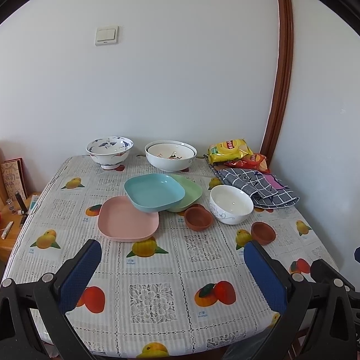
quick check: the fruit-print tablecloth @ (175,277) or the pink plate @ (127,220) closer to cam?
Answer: the fruit-print tablecloth
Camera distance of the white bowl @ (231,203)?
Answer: 472 millimetres
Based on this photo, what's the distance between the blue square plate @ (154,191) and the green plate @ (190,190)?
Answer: 118 millimetres
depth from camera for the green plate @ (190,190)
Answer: 511 millimetres
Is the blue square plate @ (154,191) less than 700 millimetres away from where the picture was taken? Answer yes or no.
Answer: yes
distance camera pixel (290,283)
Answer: 59 millimetres
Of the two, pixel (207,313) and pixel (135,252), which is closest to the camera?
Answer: pixel (207,313)
